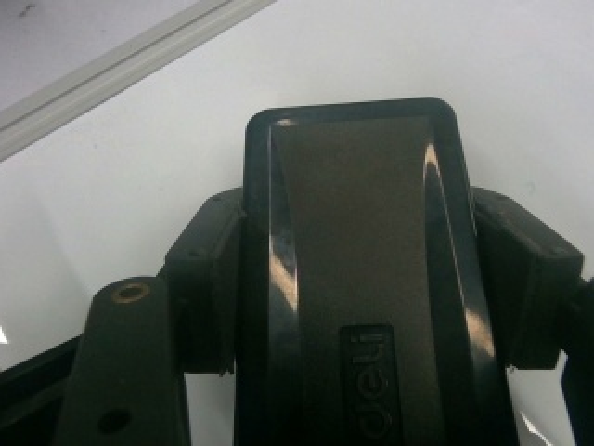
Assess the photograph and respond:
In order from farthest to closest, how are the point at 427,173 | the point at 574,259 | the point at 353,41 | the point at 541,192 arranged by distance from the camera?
the point at 353,41 > the point at 541,192 > the point at 427,173 > the point at 574,259

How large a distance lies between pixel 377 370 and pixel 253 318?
0.025 meters

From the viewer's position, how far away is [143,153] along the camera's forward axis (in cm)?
13.4

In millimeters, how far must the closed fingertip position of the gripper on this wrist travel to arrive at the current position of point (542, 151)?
64

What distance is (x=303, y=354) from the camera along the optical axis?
0.242 feet

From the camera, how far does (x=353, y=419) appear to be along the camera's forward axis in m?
0.069

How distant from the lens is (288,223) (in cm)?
8.5

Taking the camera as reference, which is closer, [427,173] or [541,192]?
[427,173]

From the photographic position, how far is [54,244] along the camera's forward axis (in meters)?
0.126

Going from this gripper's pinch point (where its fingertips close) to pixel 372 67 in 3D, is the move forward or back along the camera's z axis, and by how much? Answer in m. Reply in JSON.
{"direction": "forward", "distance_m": 0.027}

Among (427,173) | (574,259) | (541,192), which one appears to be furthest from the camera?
(541,192)

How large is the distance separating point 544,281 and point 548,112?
7.8cm

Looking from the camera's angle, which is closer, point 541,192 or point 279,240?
point 279,240

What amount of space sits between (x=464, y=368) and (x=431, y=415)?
10mm

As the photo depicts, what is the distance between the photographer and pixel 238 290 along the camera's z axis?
0.082 m

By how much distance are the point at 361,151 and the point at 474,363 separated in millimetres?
49

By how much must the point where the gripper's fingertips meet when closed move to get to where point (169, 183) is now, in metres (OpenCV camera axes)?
(-0.056, -0.021, 0.018)

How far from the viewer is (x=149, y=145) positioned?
0.135 metres

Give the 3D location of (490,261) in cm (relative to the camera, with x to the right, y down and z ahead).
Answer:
(4.0, 0.8, 8.0)

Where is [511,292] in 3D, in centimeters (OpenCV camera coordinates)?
(4.0, 1.3, 7.3)

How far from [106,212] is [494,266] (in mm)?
110

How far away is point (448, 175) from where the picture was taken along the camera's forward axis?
0.280ft

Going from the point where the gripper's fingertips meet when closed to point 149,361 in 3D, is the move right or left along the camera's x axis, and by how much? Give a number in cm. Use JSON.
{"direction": "left", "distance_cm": 3.7}

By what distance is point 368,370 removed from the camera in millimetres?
71

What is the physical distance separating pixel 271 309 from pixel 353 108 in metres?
0.051

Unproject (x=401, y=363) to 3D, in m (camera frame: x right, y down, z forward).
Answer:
(0.019, 0.025, 0.071)
